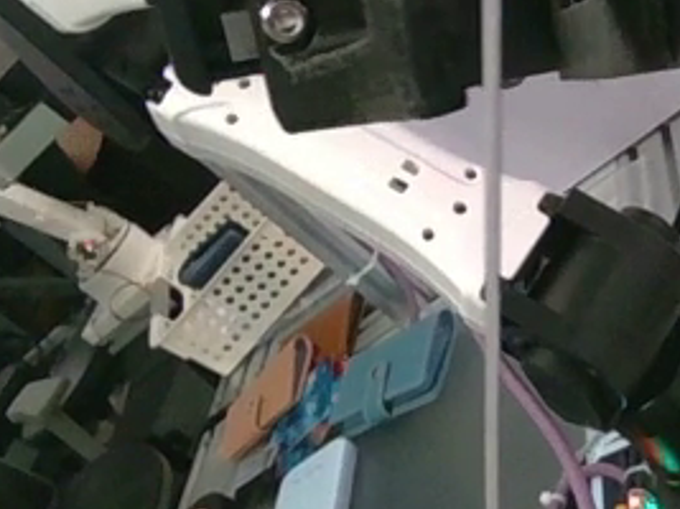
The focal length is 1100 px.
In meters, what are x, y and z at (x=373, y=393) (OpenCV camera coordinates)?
(0.027, 0.101, 0.812)

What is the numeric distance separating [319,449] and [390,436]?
0.241 feet

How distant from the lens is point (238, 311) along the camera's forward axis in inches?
42.20

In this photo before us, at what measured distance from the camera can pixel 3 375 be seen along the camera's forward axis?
3413 millimetres

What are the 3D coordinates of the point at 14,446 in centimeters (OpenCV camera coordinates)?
(-76.7, 45.8, 276.1)

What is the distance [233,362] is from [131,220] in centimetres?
40.0

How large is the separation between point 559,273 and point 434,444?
30.2 centimetres

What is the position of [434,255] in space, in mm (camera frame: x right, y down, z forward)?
(41, 0, 461)

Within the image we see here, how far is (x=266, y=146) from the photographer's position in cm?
51.4

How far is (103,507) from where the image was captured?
2.177 meters

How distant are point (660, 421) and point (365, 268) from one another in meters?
0.396

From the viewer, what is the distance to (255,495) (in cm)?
86.8

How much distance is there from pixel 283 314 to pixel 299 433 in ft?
0.720

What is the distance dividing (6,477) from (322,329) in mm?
1650

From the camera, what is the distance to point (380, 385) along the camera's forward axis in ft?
2.652

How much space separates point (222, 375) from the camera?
109.2 cm

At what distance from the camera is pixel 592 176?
813mm

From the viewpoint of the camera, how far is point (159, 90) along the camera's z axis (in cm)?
53.7
